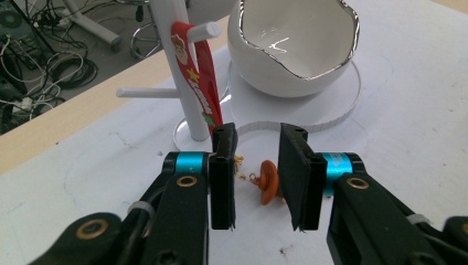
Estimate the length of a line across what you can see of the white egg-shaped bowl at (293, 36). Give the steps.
Real size ≈ 12.6 cm
Edge pixels: (229, 48), (354, 48)
Size in pixels = 354 − 229 = 125 px
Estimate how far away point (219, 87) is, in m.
0.297
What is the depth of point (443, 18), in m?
0.386
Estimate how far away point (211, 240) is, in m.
0.212
